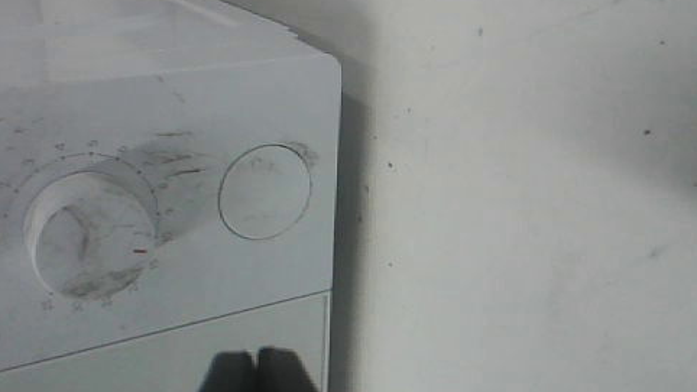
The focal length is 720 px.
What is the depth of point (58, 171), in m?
0.22
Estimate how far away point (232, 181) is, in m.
0.24
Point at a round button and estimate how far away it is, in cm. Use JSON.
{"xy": [266, 194], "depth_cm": 25.3}
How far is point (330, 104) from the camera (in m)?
0.25
